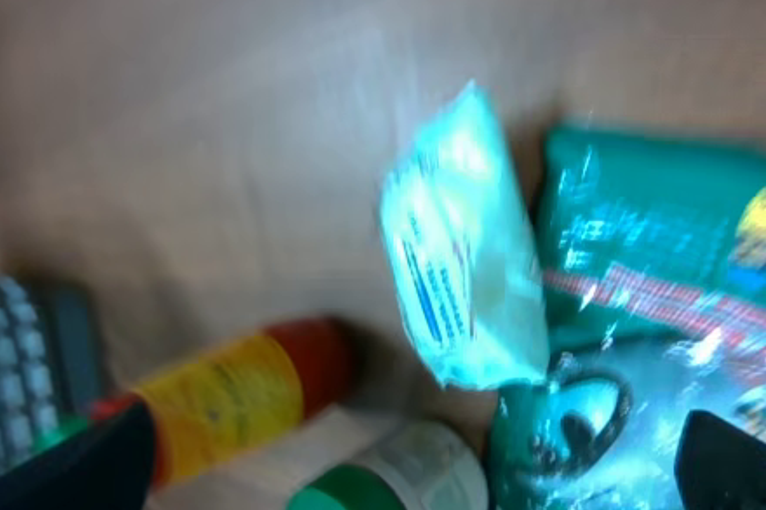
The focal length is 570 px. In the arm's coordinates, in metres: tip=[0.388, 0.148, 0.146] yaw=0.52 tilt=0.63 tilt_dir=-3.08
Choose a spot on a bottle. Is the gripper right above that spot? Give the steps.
Bottle: at (237, 395)
Spot straight below the gripper: (631, 266)
Error right in the image ≈ -0.159 m
Error up in the image ≈ -0.072 m
Image right, in the arm's axes = (cos(yaw), sin(yaw)) = (cos(0.52), sin(0.52)) = (0.868, 0.497)
Image up, in the arm's axes = (-sin(yaw), cos(yaw)) = (-0.497, 0.868)
Move = error right × image right + error up × image up = -0.159 × (0.868, 0.497) + (-0.072) × (-0.497, 0.868) = (-0.102, -0.142) m
New position = tip + move = (0.388, 0.148) + (-0.102, -0.142) = (0.286, 0.006) m
Distance to move = √((-0.102)² + (-0.142)²) = 0.175 m
Lined up (within 0.02 m)? 0.175 ≥ 0.02, so no
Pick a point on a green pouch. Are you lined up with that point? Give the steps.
Green pouch: at (759, 281)
Spot straight below the gripper: (631, 266)
Error right in the image ≈ 0.044 m
Error up in the image ≈ 0.002 m
Image right, in the arm's axes = (cos(yaw), sin(yaw)) = (cos(0.52), sin(0.52)) = (0.868, 0.497)
Image up, in the arm's axes = (-sin(yaw), cos(yaw)) = (-0.497, 0.868)
Move = error right × image right + error up × image up = 0.044 × (0.868, 0.497) + 0.002 × (-0.497, 0.868) = (0.037, 0.024) m
New position = tip + move = (0.388, 0.148) + (0.037, 0.024) = (0.425, 0.172) m
Distance to move = √(0.037² + 0.024²) = 0.044 m
Lined up (within 0.02 m)? 0.044 ≥ 0.02, so no
